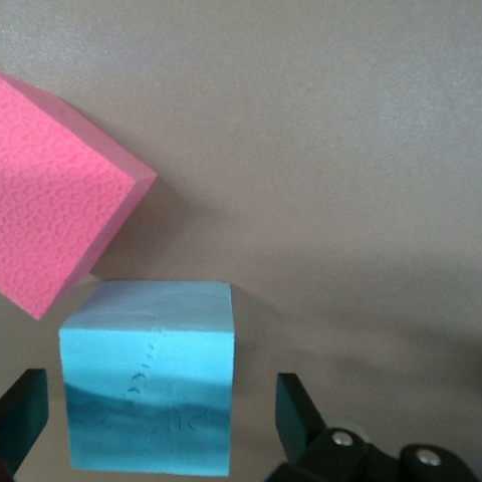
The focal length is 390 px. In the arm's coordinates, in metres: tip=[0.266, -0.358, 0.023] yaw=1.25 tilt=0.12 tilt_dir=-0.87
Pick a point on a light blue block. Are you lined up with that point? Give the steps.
Light blue block: pixel (148, 374)
Going straight down, the gripper lands at: (162, 392)
Offset right in the picture ≈ -0.001 m
Offset up in the picture ≈ 0.025 m
Picture right, in the arm's axes = (cos(yaw), sin(yaw)) = (cos(1.25), sin(1.25)) = (0.315, 0.949)
Picture up, in the arm's axes = (-sin(yaw), cos(yaw)) = (-0.949, 0.315)
Move = offset right × picture right + offset up × picture up = -0.001 × (0.315, 0.949) + 0.025 × (-0.949, 0.315) = (-0.024, 0.007) m
New position = tip + move = (0.266, -0.358) + (-0.024, 0.007) = (0.242, -0.351) m
Length of the move = √((-0.024)² + 0.007²) = 0.025 m
Lined up (within 0.02 m)? 0.025 ≥ 0.02, so no
